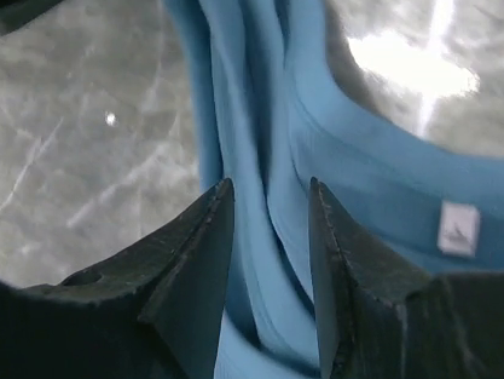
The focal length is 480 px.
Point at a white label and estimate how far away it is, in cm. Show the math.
Pixel: (461, 219)
Edge pixels: (455, 254), (462, 205)
Span in pixels = √((462 − 455)² + (254 − 205)²) = 49 px
Actual span ≈ 1.7 cm
Depth = focal length × actual span / span in pixels = 480 × 1.7 / 49 = 16.7 cm
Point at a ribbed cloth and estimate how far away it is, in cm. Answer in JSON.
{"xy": [278, 124], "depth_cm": 17.9}
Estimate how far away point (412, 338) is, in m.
0.04
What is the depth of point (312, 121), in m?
0.17
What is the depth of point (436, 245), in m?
0.17
